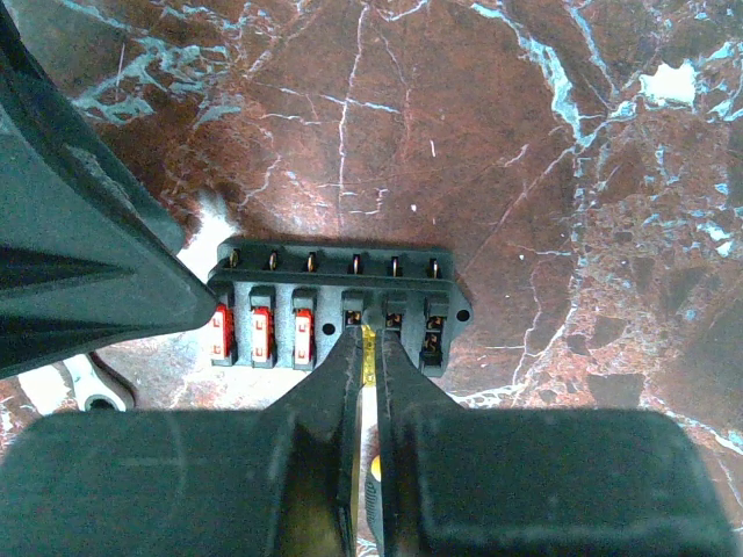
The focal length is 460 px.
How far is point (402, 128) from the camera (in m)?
0.170
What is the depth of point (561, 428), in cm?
3.3
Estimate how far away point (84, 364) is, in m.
0.199
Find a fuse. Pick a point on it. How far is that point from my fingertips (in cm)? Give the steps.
Where the fingertips would meet: pixel (357, 337), depth ≈ 14.9 cm
Fuse: pixel (303, 318), depth ≈ 16.0 cm
Forward = object depth - fingertip depth = 16.0 - 14.9 = 1.1 cm
Right of the fingertips ≈ -1.9 cm
Down from the fingertips ≈ -0.5 cm
Distance = √(forward² + right² + down²) = √(1.1² + (-1.9)² + (-0.5)²) = 2.3 cm
